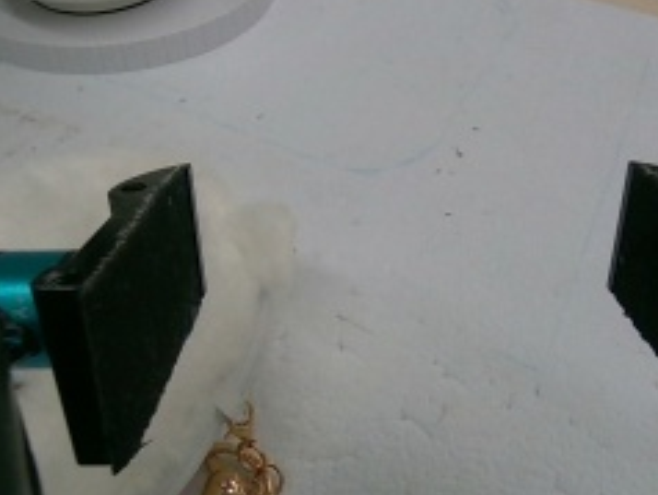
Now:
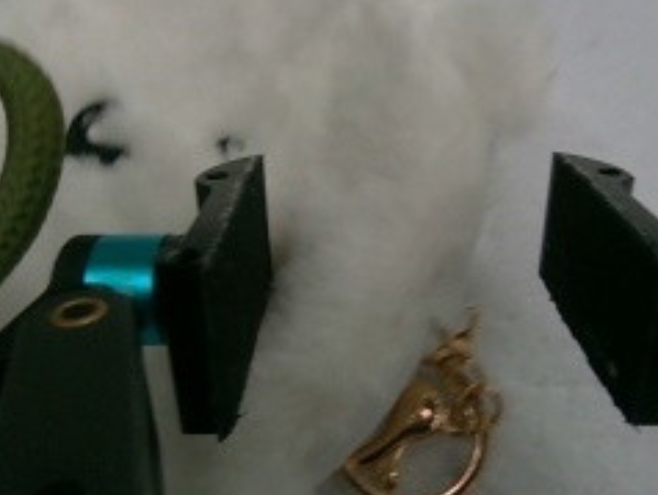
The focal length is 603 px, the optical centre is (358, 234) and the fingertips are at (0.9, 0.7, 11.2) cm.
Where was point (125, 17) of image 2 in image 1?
[9, 227]
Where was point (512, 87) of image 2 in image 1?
[270, 258]
